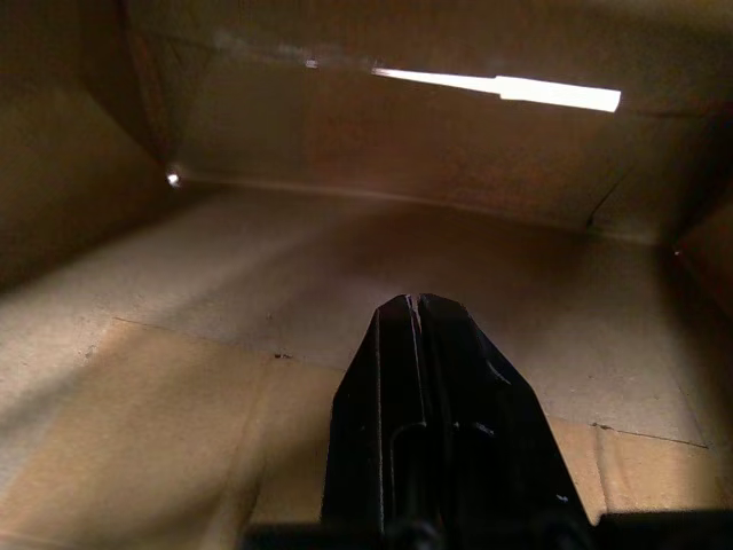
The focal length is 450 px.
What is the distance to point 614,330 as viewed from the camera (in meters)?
0.174

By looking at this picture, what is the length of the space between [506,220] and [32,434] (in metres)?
0.212

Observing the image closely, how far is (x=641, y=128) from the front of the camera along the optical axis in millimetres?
209

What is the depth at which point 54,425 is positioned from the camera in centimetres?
12.6

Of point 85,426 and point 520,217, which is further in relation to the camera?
point 520,217

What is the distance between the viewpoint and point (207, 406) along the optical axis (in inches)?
5.35

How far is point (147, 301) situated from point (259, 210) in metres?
0.074

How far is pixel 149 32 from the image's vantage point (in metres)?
0.216

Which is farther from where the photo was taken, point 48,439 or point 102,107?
point 102,107

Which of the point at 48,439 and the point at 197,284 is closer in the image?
the point at 48,439

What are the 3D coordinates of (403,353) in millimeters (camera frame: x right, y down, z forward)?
(7, 13, 74)

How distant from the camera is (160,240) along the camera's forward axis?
0.649 feet

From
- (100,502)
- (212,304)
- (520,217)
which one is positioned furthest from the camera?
(520,217)

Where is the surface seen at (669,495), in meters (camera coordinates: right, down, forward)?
(0.083, 0.059, 0.122)

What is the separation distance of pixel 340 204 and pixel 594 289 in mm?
124

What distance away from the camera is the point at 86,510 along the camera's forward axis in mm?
109

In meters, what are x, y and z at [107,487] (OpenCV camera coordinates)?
(-0.064, 0.053, 0.113)

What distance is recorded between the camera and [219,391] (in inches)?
5.53

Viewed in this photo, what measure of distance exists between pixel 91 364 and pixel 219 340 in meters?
0.040

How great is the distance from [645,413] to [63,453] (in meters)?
0.171

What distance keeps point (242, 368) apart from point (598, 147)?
185 mm

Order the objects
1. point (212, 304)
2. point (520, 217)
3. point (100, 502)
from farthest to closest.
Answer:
point (520, 217) > point (212, 304) > point (100, 502)

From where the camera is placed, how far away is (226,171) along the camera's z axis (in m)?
0.238
